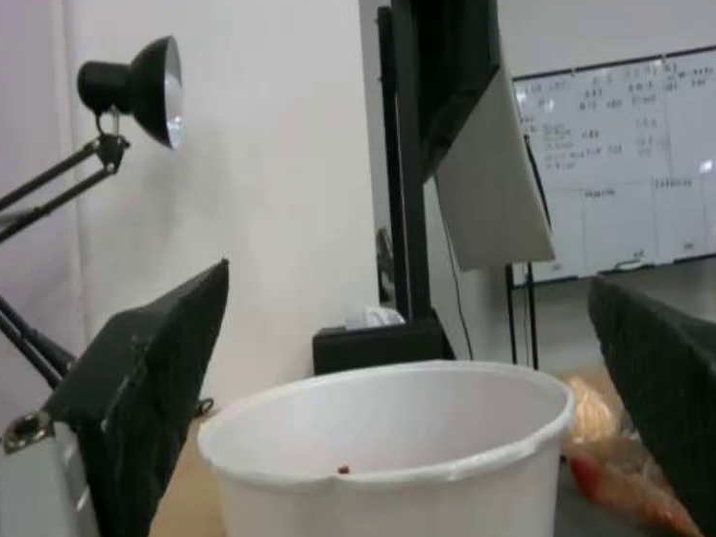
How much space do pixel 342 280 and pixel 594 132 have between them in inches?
100.32

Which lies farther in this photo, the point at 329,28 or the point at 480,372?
the point at 329,28

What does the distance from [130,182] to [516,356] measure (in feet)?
8.195

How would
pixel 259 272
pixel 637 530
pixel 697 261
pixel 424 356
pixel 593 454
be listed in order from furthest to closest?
pixel 697 261, pixel 259 272, pixel 424 356, pixel 593 454, pixel 637 530

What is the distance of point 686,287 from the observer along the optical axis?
9.428 feet

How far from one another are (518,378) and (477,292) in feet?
9.002

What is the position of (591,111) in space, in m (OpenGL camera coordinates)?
(1.423, 0.715, -2.826)

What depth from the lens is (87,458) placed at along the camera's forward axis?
77 mm

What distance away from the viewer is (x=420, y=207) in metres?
0.971

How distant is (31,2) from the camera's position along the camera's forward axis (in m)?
0.836

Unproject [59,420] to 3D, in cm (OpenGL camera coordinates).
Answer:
(-5.0, -1.9, -7.8)

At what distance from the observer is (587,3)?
289.2cm

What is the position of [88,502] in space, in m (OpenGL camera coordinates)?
(-0.044, -0.029, -0.076)

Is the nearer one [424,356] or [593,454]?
[593,454]

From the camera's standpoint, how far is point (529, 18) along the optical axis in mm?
2913

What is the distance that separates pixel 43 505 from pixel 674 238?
3415 mm

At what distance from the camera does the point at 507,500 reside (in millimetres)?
221

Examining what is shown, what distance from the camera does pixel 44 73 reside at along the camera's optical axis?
2.738 feet

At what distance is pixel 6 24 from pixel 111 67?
0.312 meters

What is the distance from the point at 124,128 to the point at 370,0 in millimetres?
2453

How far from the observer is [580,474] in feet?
1.234

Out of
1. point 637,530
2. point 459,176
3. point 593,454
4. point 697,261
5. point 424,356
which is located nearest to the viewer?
point 637,530

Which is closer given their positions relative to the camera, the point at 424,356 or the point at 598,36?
the point at 424,356
